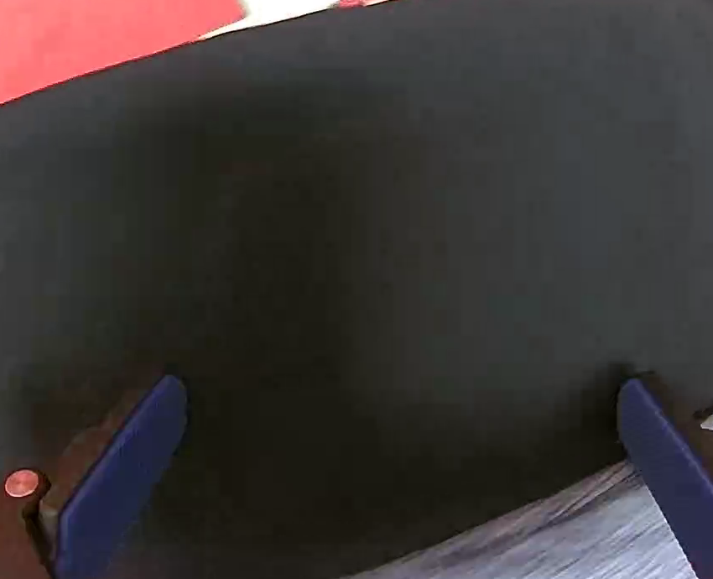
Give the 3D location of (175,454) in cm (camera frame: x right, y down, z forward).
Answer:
(-4.1, 3.8, 11.0)

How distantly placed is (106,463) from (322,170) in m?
0.078

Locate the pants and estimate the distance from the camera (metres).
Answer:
[395,198], 0.114 metres

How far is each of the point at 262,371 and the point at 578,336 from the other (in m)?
0.069

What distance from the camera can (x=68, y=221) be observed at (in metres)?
0.120

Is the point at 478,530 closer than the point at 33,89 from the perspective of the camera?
Yes

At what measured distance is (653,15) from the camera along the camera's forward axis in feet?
0.396

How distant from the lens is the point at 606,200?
10.9 centimetres

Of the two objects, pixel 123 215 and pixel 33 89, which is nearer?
pixel 123 215

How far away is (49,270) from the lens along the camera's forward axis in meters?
0.119

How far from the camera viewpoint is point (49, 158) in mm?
123

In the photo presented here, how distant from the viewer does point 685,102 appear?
0.377ft

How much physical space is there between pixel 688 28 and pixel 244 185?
13.8 cm

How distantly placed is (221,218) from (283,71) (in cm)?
4.0

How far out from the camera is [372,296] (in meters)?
0.111

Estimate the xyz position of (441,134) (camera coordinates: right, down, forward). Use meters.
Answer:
(0.020, -0.036, 0.117)

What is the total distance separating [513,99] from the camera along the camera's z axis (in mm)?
117
